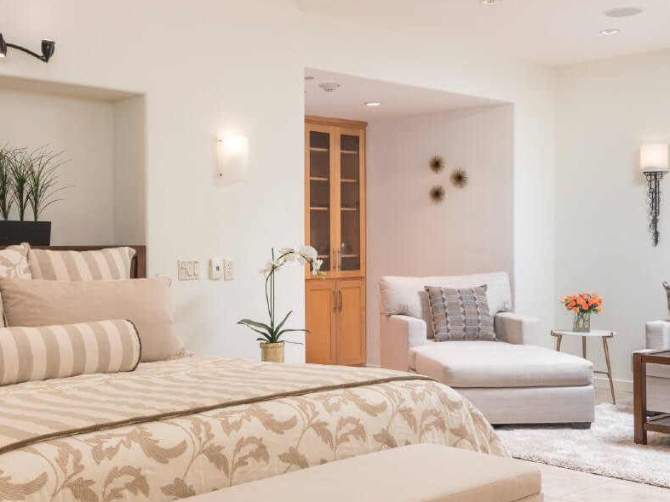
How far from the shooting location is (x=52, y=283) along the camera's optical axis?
3380mm

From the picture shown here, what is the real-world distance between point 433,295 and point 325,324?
1.53m

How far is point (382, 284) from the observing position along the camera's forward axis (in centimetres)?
608

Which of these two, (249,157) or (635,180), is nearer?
(249,157)

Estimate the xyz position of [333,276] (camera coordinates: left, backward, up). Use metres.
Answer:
(0.02, -7.44, -0.21)

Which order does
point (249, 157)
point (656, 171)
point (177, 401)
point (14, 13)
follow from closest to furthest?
point (177, 401)
point (14, 13)
point (249, 157)
point (656, 171)

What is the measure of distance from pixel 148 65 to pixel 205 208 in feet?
2.66

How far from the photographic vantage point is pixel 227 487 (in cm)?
228

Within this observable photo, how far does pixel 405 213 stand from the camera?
7.44 metres

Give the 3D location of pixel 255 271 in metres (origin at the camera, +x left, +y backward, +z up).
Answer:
(0.45, -5.07, -0.12)

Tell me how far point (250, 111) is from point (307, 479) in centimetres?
306

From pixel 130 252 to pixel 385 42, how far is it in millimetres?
2508

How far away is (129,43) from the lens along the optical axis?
4394mm

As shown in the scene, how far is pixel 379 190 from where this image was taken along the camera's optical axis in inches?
301

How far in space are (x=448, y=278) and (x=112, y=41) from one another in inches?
119

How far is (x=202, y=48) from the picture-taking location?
4763 mm

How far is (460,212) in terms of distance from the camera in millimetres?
7089

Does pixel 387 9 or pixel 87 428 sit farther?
pixel 387 9

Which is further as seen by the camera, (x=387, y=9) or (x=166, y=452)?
(x=387, y=9)

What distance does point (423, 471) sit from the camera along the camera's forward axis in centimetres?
244

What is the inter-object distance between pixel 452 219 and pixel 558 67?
4.71 ft

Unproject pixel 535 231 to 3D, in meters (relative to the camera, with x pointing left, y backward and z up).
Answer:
(-1.51, -6.99, 0.15)

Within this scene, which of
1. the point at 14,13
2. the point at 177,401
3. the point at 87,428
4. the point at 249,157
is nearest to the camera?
the point at 87,428
